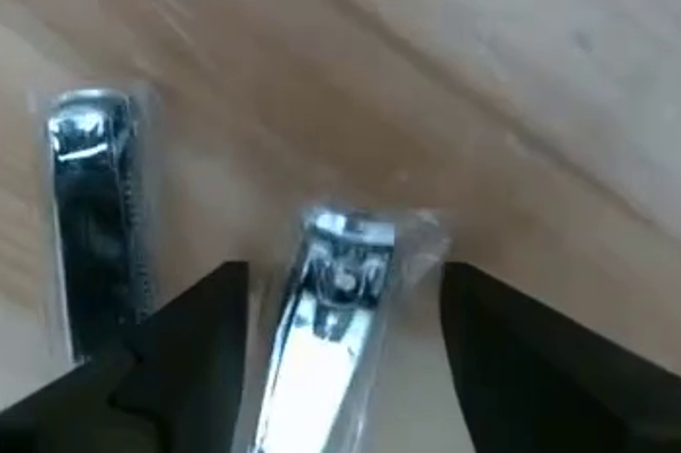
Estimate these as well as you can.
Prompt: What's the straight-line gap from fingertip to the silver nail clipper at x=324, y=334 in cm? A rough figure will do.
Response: 1cm

